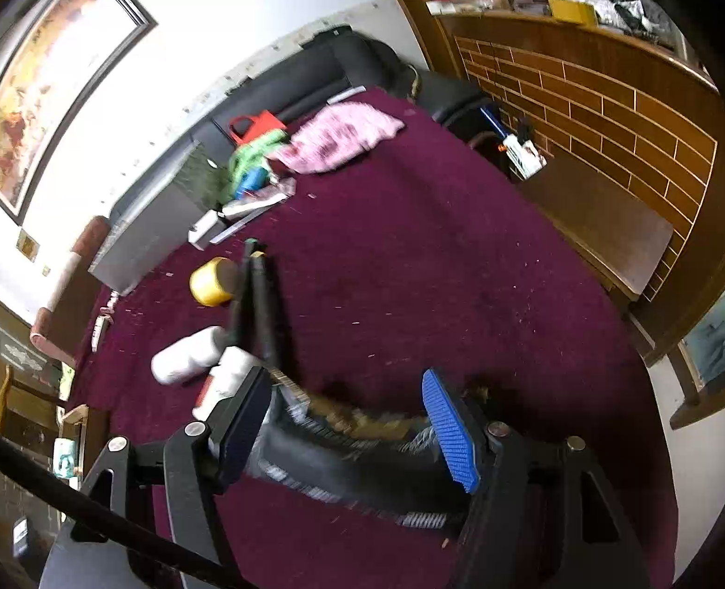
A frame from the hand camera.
Query: For this image, determine the depth of the surface at <295, 358>. In centimetres, please. Answer in JSON.
Result: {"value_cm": 19.3}
Query: What's the depth to the surface at <252, 186>, in centimetres? Answer in JSON.
Result: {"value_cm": 35.3}
Query: What distance is the surface at <141, 400> from the camera at, in centimetres? Answer in JSON.
Result: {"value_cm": 24.6}
Query: Report the depth difference of the surface at <204, 129> with respect to the surface at <340, 412>. In centimetres, please. Answer in JSON.
Result: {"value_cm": 94.6}
Query: Give the depth of the surface at <427, 521> relative to the camera. In centimetres, please. Answer in JSON.
Result: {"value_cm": 8.7}
Query: What distance is the surface at <193, 344> from the camera at, in centimetres? Answer in JSON.
Result: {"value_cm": 20.5}
